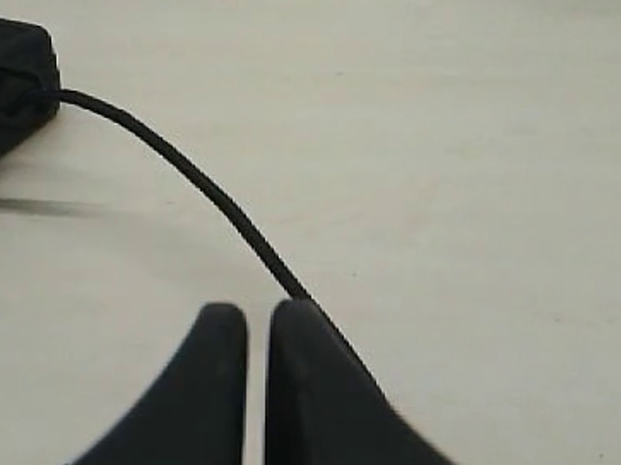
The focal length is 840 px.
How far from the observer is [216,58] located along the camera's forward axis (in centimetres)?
58.7

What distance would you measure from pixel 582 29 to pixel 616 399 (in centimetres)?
36.7

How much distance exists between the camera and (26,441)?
0.327 m

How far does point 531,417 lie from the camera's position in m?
0.352

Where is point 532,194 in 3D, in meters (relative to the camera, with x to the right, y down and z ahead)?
(0.121, -0.022, 0.474)

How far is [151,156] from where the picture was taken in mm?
483

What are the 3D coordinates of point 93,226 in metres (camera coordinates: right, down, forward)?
(-0.113, -0.003, 0.431)

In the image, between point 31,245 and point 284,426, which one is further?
point 31,245

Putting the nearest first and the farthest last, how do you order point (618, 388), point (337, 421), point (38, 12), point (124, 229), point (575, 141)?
point (337, 421) < point (618, 388) < point (124, 229) < point (575, 141) < point (38, 12)

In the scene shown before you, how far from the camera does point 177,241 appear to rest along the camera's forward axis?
1.395 feet

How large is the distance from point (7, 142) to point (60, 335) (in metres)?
0.152

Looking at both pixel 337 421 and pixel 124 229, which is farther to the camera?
pixel 124 229

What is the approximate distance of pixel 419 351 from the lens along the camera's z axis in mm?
376

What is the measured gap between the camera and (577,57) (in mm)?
609

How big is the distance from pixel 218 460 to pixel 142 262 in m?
0.344

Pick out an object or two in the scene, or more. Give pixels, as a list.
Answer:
- cord [189, 175]

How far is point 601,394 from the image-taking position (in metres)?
0.365

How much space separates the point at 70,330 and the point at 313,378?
0.301 metres
